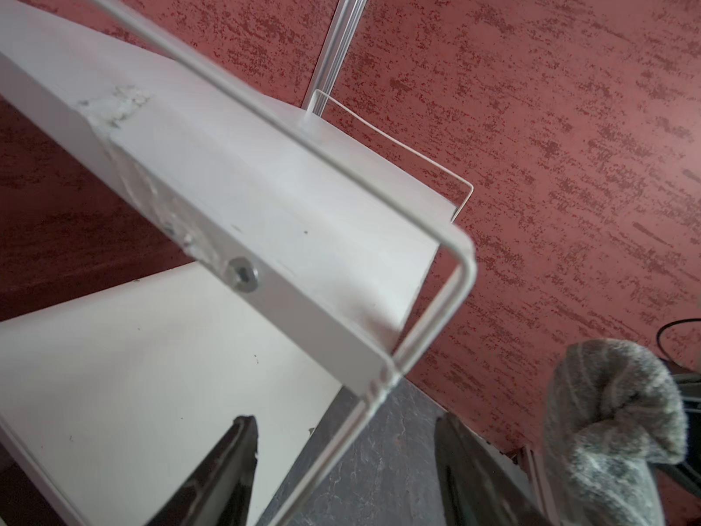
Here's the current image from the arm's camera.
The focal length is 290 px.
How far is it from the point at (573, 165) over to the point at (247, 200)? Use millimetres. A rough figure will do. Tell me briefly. roughly 576 millimetres
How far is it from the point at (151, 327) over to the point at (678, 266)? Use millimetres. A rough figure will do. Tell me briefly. roughly 734 millimetres
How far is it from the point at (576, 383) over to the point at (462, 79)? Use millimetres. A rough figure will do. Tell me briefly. roughly 499 millimetres
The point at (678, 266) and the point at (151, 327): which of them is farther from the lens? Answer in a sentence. It would be the point at (678, 266).
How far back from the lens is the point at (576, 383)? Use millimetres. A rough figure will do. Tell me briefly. Roughly 180 millimetres from the viewpoint.
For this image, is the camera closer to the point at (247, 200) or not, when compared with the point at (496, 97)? yes
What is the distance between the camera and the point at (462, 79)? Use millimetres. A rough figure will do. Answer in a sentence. I'd say 514 millimetres.
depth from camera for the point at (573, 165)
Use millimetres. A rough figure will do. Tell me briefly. Estimated at 489 millimetres.
